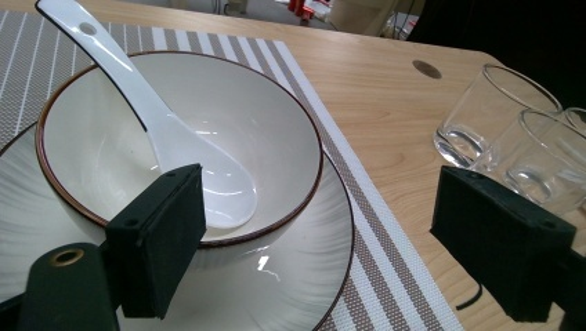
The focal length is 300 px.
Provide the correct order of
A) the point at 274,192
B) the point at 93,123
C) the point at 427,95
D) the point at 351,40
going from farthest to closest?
the point at 351,40 → the point at 427,95 → the point at 274,192 → the point at 93,123

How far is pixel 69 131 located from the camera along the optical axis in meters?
0.122

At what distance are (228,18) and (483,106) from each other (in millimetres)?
301

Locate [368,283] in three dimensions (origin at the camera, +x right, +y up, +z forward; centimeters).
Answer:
(4.7, -7.4, 18.7)

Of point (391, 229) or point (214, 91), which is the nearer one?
point (214, 91)

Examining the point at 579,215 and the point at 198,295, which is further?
the point at 579,215

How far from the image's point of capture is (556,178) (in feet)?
0.653

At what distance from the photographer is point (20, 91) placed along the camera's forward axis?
0.206 meters

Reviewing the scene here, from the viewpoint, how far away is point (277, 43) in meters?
0.365

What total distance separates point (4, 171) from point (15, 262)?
0.043 m

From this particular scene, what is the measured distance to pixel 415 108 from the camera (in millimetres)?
359

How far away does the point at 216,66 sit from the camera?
16.7 centimetres

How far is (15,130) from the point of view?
0.186 m

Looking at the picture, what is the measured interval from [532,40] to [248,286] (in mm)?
1448

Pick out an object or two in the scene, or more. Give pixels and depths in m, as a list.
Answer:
- woven striped mat [386, 275]: 0.195 m
- glossy white spoon [138, 88]: 0.143 m
- ribbed white plate [304, 269]: 0.168 m

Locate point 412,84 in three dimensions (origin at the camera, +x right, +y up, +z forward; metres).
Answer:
(0.161, 0.109, 0.403)

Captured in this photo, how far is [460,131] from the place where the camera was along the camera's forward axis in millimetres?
290

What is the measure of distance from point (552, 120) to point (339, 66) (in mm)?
219
